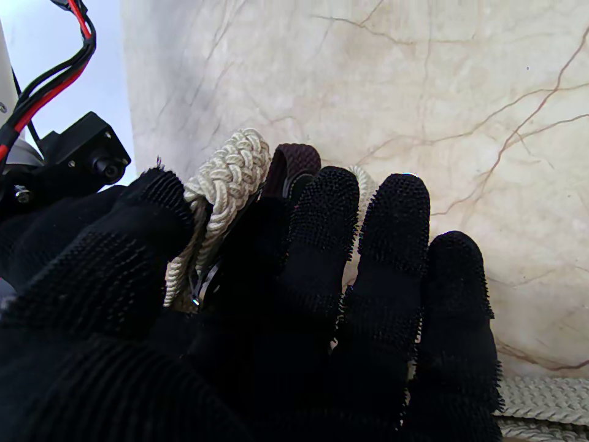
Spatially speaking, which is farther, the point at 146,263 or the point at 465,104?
the point at 465,104

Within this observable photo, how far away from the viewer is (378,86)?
0.22 metres

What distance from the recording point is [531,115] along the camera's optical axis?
16.1 cm

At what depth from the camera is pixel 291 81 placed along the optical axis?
290 millimetres

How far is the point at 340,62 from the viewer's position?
24.5 centimetres

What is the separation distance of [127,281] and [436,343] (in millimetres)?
82

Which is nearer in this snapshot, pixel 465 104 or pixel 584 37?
pixel 584 37

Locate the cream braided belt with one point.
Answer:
(226, 183)

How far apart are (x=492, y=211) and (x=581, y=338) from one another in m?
0.07

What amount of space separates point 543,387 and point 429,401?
11.0 centimetres

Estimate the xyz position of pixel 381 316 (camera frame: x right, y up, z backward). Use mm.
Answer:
(24, -26, -93)

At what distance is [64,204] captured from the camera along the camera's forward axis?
151mm

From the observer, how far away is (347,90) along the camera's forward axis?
0.24 metres

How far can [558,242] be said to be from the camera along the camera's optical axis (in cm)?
15.9

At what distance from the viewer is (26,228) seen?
0.509 feet

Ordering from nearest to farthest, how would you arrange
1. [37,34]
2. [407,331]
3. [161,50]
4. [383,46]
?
[407,331]
[383,46]
[161,50]
[37,34]

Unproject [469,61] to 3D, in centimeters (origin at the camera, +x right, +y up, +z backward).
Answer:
(8.7, 7.9, -17.8)

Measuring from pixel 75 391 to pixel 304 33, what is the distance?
11.26 inches

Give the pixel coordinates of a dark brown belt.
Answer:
(294, 165)
